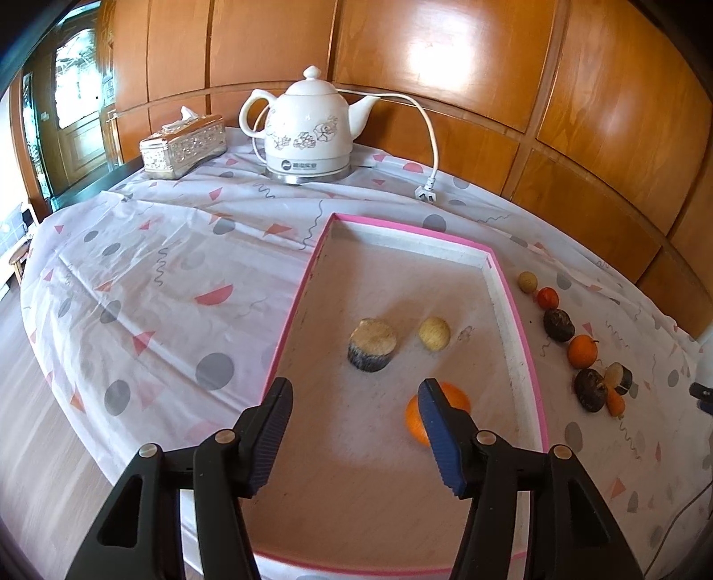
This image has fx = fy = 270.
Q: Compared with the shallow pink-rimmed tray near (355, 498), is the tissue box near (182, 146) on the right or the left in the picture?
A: left
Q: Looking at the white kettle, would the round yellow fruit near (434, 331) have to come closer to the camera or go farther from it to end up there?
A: farther
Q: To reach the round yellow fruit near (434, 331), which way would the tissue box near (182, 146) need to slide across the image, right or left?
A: right
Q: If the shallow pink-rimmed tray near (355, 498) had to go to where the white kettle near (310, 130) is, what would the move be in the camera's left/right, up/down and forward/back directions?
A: left by 0.064 meters, up by 0.372 meters, forward by 0.197 meters
